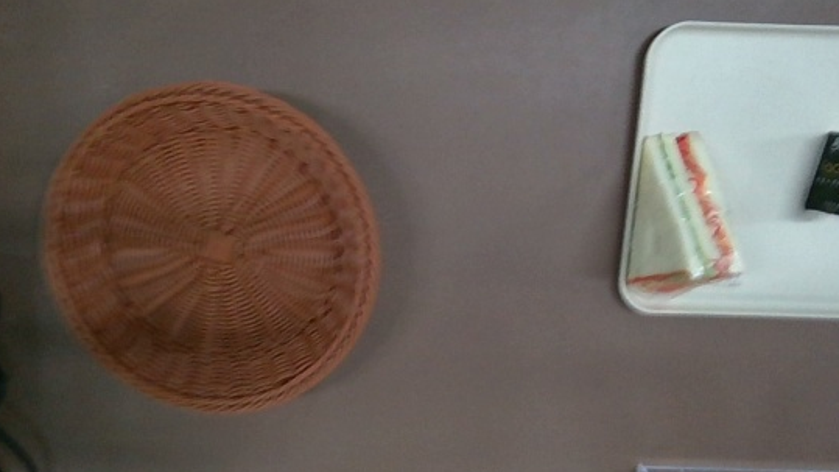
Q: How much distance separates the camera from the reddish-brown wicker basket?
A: Around 0.561 m
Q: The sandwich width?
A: Around 0.074 m
